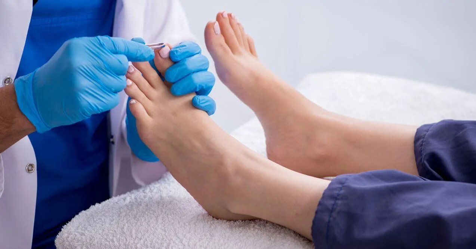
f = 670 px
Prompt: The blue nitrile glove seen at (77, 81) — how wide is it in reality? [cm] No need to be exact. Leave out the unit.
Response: 10

